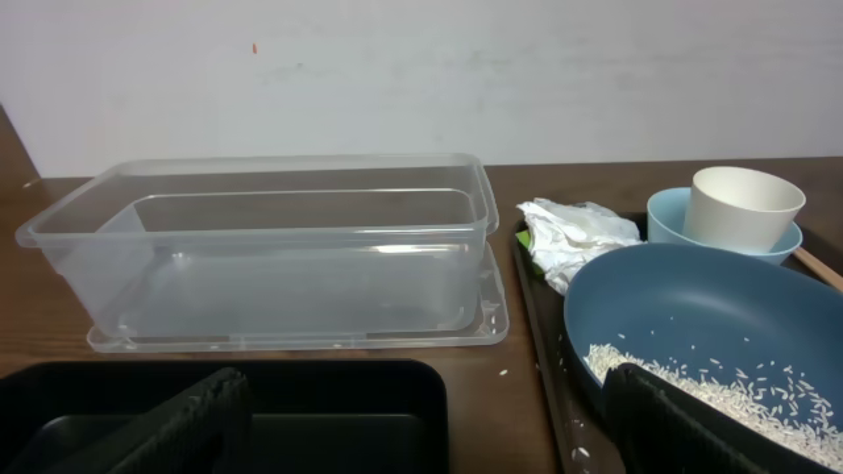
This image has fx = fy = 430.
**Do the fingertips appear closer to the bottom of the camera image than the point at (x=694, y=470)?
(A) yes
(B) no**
B

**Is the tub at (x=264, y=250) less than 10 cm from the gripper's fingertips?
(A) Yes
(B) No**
B

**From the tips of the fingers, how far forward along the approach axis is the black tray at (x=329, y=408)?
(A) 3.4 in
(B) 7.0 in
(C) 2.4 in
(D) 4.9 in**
D

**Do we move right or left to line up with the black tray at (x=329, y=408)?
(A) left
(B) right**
A

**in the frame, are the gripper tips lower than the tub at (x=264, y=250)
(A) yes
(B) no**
A

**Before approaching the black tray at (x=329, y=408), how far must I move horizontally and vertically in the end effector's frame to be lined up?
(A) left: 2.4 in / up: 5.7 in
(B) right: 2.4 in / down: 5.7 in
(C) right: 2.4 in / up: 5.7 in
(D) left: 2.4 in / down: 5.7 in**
D

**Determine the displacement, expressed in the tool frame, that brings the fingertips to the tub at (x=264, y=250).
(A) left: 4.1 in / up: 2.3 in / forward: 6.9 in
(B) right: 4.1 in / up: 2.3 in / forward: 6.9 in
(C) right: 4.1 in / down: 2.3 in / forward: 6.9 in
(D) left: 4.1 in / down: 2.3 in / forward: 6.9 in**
D

